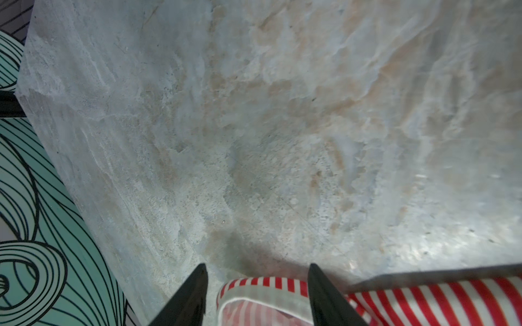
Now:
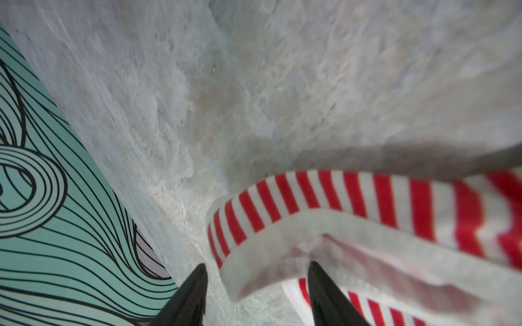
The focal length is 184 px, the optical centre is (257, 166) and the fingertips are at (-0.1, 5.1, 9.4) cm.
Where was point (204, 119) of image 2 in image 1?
[214, 243]
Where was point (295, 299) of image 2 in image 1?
out of view
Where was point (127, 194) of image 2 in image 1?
[130, 280]
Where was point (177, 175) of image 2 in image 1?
[186, 272]
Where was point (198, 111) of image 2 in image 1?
[210, 238]
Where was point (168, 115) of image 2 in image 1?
[187, 235]
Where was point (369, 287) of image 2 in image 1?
out of view
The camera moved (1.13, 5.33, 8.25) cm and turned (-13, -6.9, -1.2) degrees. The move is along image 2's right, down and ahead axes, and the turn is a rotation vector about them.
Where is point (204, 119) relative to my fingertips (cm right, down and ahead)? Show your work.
Same point in image 1: (214, 243)
Lens distortion: small, but non-square pixels can throw off triangulation
Depth by eye ≈ 10.9 cm
Right of the camera ≈ -3.1 cm
Down from the camera ≈ -2.6 cm
Offset = (right, down, depth) - fingertips = (-3.1, -2.6, 10.9) - (-0.1, 5.1, 9.4) = (-3.0, -7.7, 1.5) cm
Between the fingers? no
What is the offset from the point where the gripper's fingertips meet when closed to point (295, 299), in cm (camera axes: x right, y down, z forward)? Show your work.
Same point in image 1: out of view, so can't triangulate
Depth by eye ≈ 13.2 cm
Right of the camera ≈ 2.7 cm
Down from the camera ≈ 8.9 cm
Offset = (right, down, depth) - fingertips = (2.7, 8.9, 13.2) - (-0.1, 5.1, 9.4) = (2.8, 3.8, 3.8) cm
Between the fingers? no
